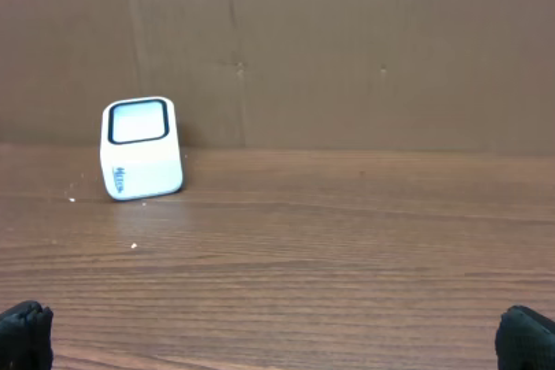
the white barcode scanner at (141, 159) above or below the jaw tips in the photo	above
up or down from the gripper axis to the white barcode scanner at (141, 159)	down
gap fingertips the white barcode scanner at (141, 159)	17.6 inches
